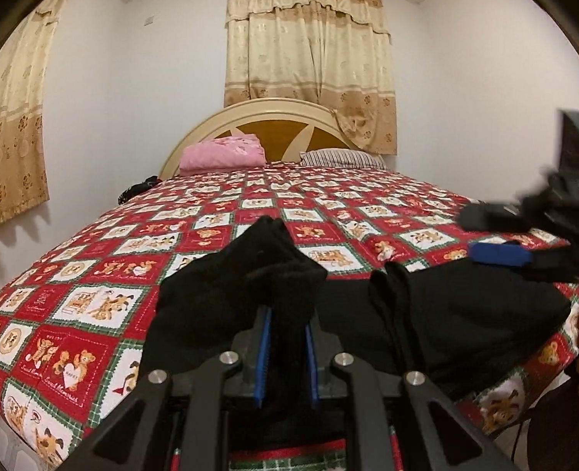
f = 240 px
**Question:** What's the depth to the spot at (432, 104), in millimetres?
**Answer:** 1666 millimetres

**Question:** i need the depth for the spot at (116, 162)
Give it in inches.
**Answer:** 64.3 inches

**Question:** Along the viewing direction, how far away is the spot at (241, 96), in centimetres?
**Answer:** 163.3 centimetres

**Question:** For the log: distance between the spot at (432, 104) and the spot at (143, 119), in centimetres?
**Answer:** 259.6 centimetres

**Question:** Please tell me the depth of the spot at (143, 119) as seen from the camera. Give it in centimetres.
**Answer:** 157.5 centimetres

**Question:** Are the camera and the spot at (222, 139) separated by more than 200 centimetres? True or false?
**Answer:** False

